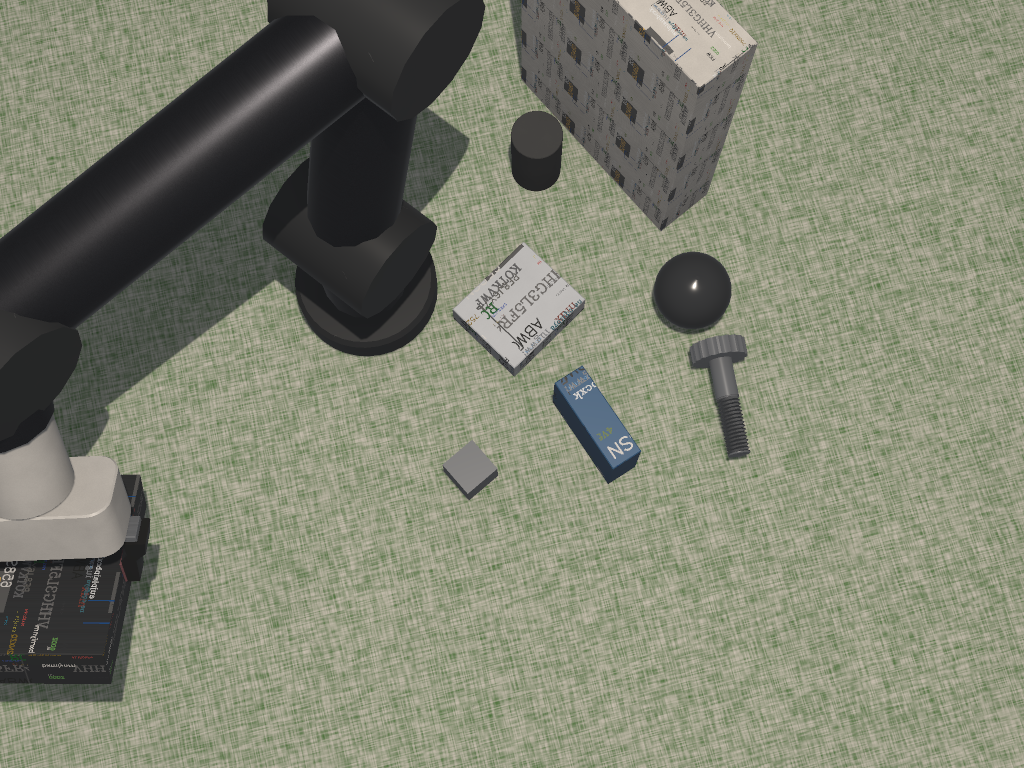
Tell me if the surface at <834, 668> is beyond 2 ft from the camera.
A. No B. Yes
B.
Work out whether the surface at <227, 143> or the ball at <692, 290> is the more distant one.
A. the surface at <227, 143> B. the ball at <692, 290>
B.
Could you check if the box at <595, 424> is closer to the camera than 2 ft?
A. No B. Yes
A.
So how far away from us is the bolt at <725, 385> in this picture?
A. 2.3 ft B. 4.0 ft
B.
What is the direct line distance between the ball at <692, 290> and the surface at <227, 143>?
A. 1.5 ft B. 0.9 ft
A.
Now determine: the surface at <649, 191> or the surface at <136, 207>, which is farther from the camera?
A. the surface at <649, 191> B. the surface at <136, 207>
A.
Along the viewing direction, how far away is the surface at <380, 335>?
A. 4.0 ft B. 0.5 ft C. 1.9 ft D. 0.9 ft
A.
What's the distance to the surface at <398, 551> from the camera position?
A. 6.9 ft B. 4.0 ft
B.
